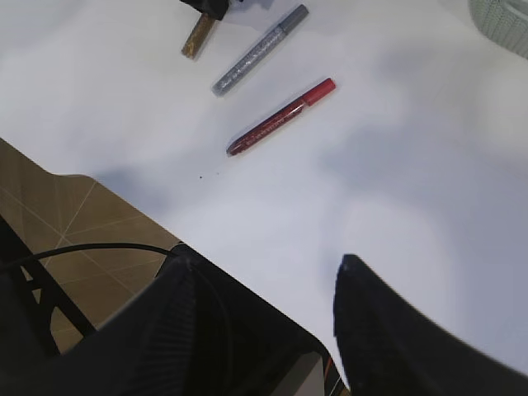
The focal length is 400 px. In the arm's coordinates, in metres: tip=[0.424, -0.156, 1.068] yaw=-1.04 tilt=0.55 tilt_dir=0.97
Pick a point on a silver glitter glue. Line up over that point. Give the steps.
Silver glitter glue: at (277, 35)
Going straight down, the gripper lands at: (329, 226)
Offset right in the picture: about -0.052 m
Offset up in the picture: about 0.201 m
Picture right, in the arm's axes = (cos(yaw), sin(yaw)) = (cos(-1.04), sin(-1.04)) = (0.506, -0.862)
Picture up, in the arm's axes = (-sin(yaw), cos(yaw)) = (0.862, 0.506)
Move = offset right * picture right + offset up * picture up = -0.052 * (0.506, -0.862) + 0.201 * (0.862, 0.506) = (0.147, 0.147) m
Goal = tip + move = (0.424, -0.156) + (0.147, 0.147) = (0.571, -0.009) m
Distance to move = sqrt(0.147^2 + 0.147^2) = 0.208 m
Lined up before the move (within 0.02 m)? 0.208 >= 0.02, so no
